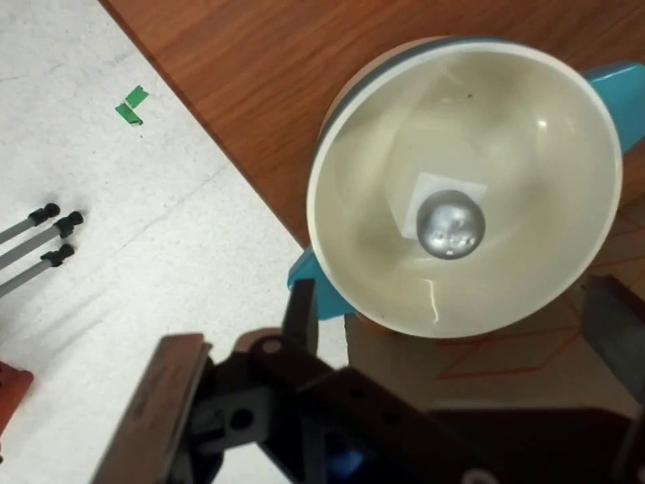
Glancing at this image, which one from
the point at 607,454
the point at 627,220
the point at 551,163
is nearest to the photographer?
the point at 607,454

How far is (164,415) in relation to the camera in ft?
0.314

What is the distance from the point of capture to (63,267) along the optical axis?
1167 mm

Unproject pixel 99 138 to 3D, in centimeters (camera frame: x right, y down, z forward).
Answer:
(-44.1, -20.6, 102.7)

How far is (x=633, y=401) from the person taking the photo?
179mm

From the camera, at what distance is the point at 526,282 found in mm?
202

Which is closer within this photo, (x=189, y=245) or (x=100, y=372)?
(x=189, y=245)

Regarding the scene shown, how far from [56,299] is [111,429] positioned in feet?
1.365

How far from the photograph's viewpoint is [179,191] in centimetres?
107.1

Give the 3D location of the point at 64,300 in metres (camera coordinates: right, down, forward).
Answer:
(-0.597, 0.136, 1.207)

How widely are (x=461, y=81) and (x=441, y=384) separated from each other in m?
0.147

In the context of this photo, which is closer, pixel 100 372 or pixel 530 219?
pixel 530 219

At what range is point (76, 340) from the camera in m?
1.259

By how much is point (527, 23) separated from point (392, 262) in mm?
126

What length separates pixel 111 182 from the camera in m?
1.068

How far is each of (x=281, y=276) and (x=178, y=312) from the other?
0.887ft

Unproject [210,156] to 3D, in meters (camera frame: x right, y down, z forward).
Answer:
(-0.226, -0.174, 1.033)

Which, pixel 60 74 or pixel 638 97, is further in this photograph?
pixel 60 74

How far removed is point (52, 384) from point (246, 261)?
2.058 ft

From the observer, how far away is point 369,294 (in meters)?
0.217

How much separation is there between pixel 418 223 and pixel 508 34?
4.28 inches

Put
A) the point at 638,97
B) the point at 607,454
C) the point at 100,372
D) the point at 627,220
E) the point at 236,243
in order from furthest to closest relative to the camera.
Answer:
the point at 100,372, the point at 236,243, the point at 627,220, the point at 638,97, the point at 607,454

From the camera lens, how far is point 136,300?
1202mm
